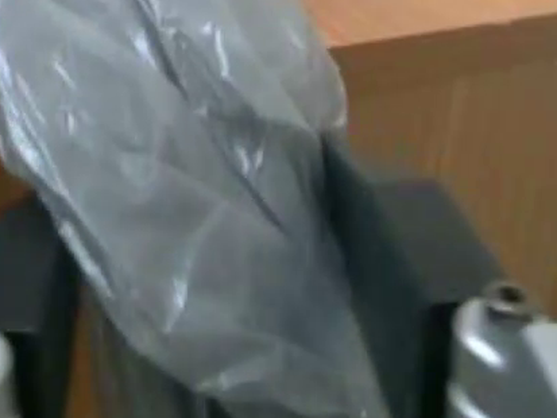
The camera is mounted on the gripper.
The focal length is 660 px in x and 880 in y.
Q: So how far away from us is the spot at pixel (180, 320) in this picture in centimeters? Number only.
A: 9.4
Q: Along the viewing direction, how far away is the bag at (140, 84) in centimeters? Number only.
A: 10.4
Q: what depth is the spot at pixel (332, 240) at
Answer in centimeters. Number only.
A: 11.4
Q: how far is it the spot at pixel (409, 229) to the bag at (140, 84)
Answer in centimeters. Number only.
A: 4.4
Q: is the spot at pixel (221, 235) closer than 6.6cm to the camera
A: nope
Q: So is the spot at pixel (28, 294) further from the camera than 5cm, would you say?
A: yep
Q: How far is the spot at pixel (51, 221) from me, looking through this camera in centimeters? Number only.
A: 9.6
